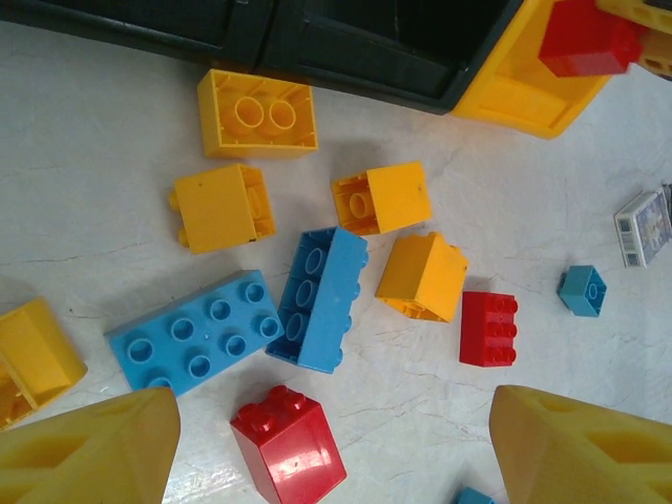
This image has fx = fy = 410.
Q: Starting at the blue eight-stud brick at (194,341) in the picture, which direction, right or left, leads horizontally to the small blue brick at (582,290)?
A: Right
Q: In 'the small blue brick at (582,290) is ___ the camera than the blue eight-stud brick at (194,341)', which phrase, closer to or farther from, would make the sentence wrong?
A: Closer to
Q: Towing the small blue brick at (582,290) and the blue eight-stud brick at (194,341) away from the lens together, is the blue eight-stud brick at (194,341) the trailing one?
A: Yes
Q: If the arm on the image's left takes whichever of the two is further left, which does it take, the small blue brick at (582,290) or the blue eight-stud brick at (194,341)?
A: The blue eight-stud brick
